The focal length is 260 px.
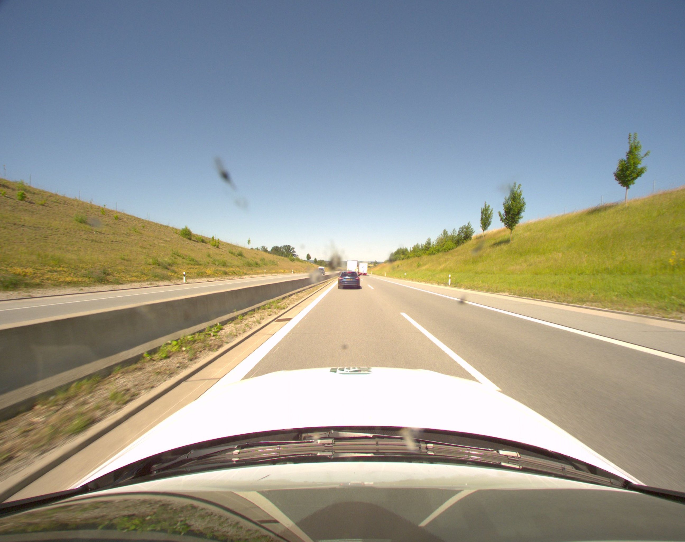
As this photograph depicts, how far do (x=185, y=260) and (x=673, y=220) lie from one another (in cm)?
4556

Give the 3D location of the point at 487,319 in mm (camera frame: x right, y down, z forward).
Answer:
(4258, 1494, 7756)

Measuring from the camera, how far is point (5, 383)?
254cm

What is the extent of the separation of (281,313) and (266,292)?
79.2 inches

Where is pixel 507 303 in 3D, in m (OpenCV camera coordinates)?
(7.20, 1.50, 11.51)

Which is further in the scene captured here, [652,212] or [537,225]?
[537,225]

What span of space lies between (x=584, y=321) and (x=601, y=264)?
983 centimetres

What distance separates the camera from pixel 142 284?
21661mm

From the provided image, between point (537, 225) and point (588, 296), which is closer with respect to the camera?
point (588, 296)

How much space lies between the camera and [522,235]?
1288 inches

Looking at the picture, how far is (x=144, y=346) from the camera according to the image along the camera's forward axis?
164 inches

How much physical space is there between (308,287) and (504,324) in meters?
14.7

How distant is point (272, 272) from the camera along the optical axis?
6090 centimetres

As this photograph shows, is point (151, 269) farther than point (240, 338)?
Yes

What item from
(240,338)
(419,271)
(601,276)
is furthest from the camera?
(419,271)

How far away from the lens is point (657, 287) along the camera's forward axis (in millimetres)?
10072

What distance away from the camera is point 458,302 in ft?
39.4

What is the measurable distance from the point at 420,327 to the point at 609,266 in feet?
44.4

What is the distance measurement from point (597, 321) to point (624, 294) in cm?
560

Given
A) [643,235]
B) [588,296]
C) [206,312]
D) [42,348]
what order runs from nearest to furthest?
[42,348]
[206,312]
[588,296]
[643,235]

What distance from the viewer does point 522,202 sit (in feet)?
101

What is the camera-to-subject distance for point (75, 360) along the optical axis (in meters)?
3.20

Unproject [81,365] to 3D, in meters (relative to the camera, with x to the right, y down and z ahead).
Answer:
(-3.37, 1.20, 3.25)
